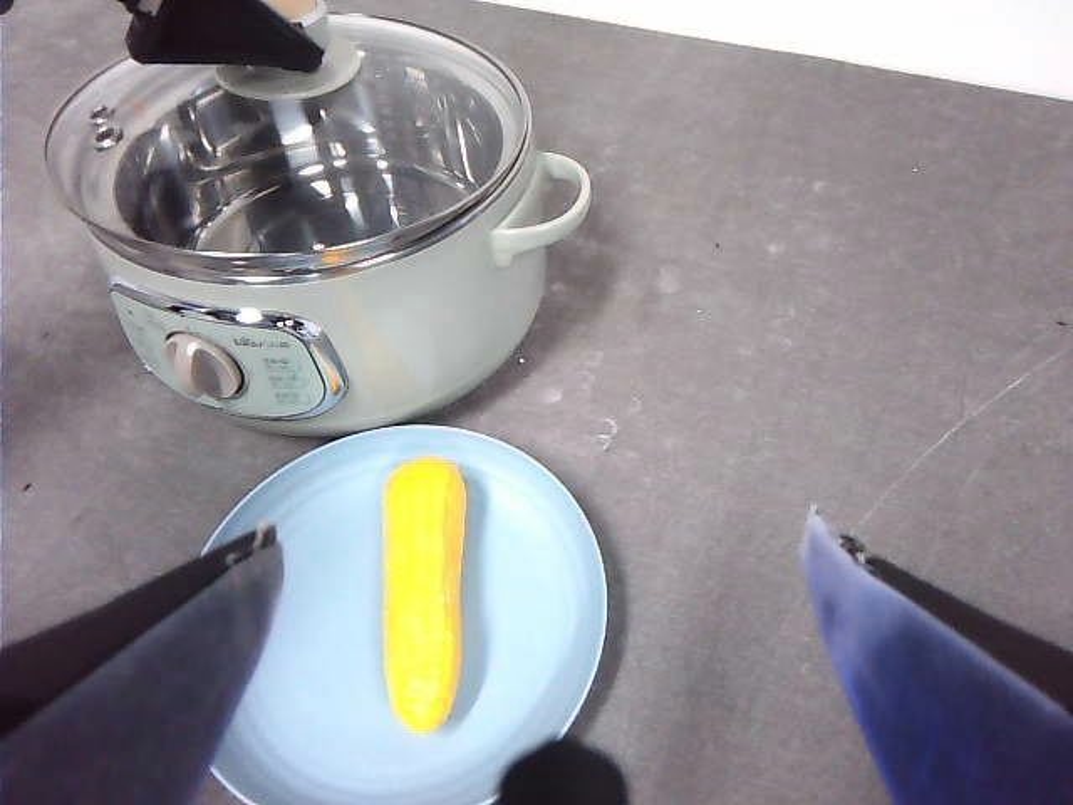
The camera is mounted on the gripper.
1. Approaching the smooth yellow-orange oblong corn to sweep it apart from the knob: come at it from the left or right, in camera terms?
Left.
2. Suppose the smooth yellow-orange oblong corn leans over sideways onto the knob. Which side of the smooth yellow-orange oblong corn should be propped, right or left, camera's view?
Left.
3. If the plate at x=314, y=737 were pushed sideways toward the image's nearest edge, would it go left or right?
Left.
